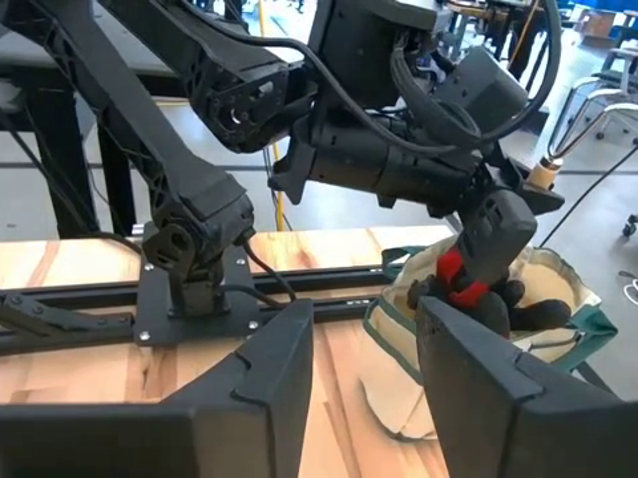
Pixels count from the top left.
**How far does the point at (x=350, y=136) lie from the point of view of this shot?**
It's about 28.4 cm away.

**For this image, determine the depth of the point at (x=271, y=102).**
Roughly 28.2 cm from the viewpoint.

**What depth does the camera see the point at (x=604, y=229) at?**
Its depth is about 263.4 cm.

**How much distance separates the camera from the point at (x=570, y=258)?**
About 232.2 cm.

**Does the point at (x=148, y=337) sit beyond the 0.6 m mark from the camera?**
No

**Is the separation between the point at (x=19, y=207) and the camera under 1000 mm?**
No

